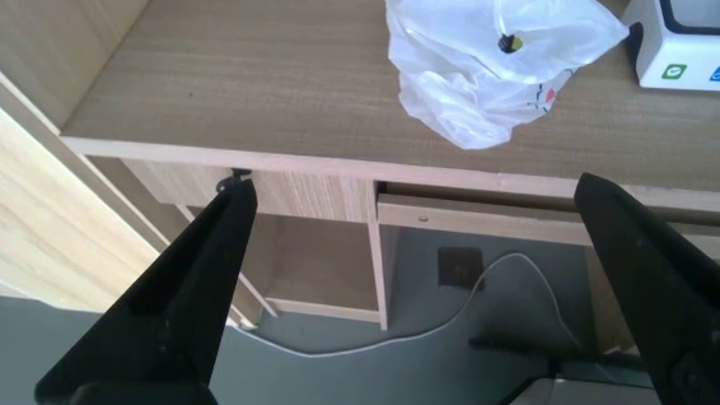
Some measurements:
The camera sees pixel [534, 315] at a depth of 95 cm.
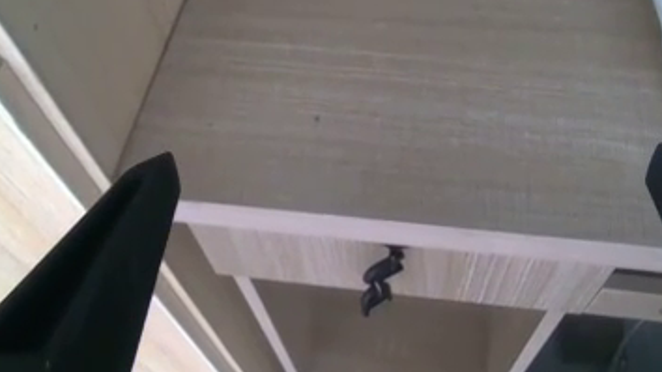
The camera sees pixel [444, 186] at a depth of 35 cm.
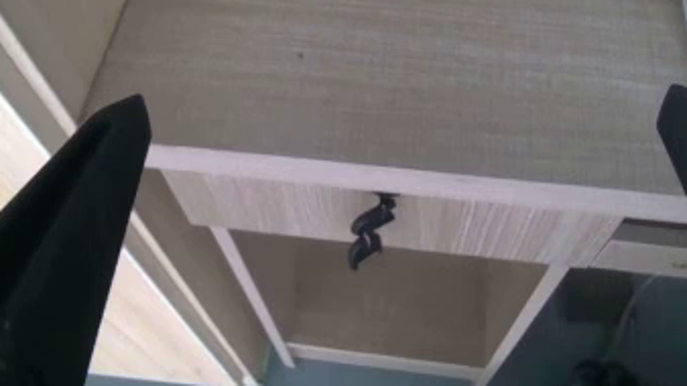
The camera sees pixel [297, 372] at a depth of 97 cm.
